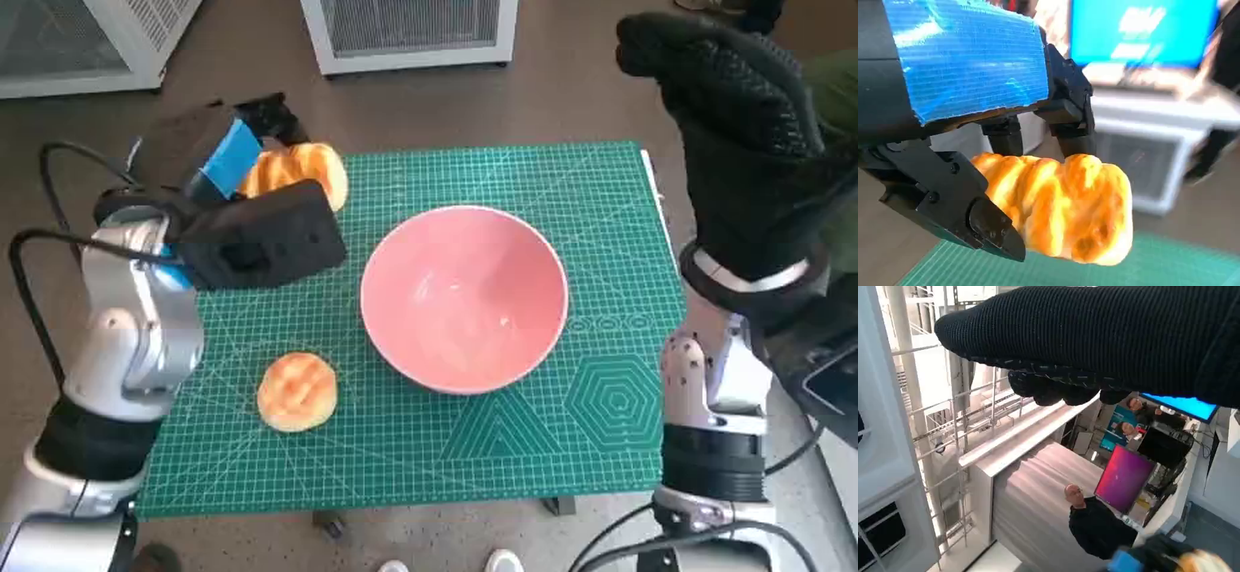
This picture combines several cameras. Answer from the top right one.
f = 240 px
**Question:** How long would a straight line from the surface at (x=1102, y=268) to the surface at (x=1026, y=271) be in cm? Tell me briefly.
**Answer:** Taking depth into account, the surface at (x=1102, y=268) and the surface at (x=1026, y=271) are 10 cm apart.

**Question:** Estimate how far the surface at (x=965, y=252) lies from the surface at (x=941, y=269) in the physical scene. I need it in cm. Tell me briefly.
**Answer:** The surface at (x=941, y=269) and the surface at (x=965, y=252) are 3 cm apart.

**Question:** How far does the surface at (x=1004, y=265) lie from the point of view of this shot in cm? Tell me briefly.
**Answer:** The surface at (x=1004, y=265) lies at roughly 29 cm from the camera.

**Question:** Is the surface at (x=1102, y=268) less than 60 cm away from where the picture was taken? True or false?
**Answer:** True

**Question:** Tell me how far into the scene the surface at (x=965, y=252) sits, measured from the camera. I need it in cm. Tell me briefly.
**Answer:** The camera is separated from the surface at (x=965, y=252) by 31 cm.

**Question:** What is the depth value of the surface at (x=941, y=269) in cm? Tell me briefly.
**Answer:** The surface at (x=941, y=269) is at a depth of 29 cm.

